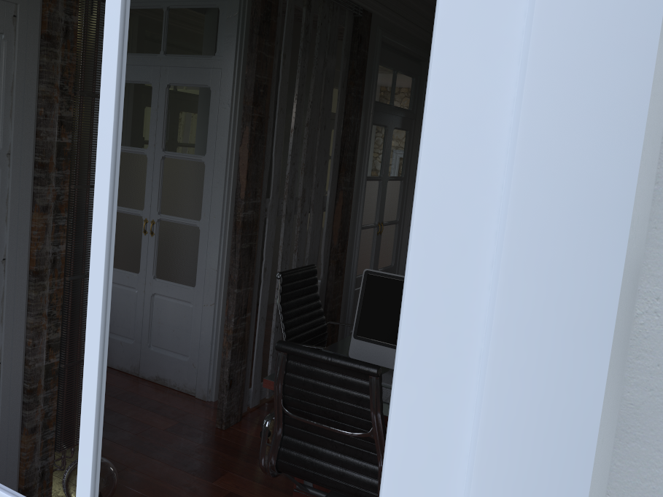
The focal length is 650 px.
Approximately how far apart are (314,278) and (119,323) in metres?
1.61

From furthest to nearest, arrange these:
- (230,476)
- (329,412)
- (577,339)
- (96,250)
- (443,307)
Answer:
(230,476)
(329,412)
(96,250)
(443,307)
(577,339)

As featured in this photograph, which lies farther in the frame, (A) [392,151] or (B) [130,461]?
(A) [392,151]

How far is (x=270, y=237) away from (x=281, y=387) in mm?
1757

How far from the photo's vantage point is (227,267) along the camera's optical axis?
422cm

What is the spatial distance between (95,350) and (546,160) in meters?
0.40

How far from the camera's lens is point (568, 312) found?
327 millimetres

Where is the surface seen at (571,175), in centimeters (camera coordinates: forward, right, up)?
(32, 12, 4)

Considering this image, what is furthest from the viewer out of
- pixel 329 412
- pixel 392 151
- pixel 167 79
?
pixel 392 151

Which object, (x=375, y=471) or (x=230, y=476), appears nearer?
(x=375, y=471)

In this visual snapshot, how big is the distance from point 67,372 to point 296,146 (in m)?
2.05

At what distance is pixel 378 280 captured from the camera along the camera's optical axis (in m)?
2.98

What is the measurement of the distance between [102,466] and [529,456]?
2.88 metres

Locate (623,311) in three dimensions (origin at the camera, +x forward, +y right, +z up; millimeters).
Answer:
(243, 108, -23)

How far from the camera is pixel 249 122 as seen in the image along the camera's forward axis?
3657 millimetres

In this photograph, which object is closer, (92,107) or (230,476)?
(92,107)

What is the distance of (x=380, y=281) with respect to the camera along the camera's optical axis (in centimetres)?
297

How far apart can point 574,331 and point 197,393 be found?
14.0 feet

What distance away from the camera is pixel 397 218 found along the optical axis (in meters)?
6.10

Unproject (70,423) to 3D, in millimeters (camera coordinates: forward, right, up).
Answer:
(2930, -1175, -788)

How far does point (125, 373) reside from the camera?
4663 mm

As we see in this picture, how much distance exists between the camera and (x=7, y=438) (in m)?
2.69

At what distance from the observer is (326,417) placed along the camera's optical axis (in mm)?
2470
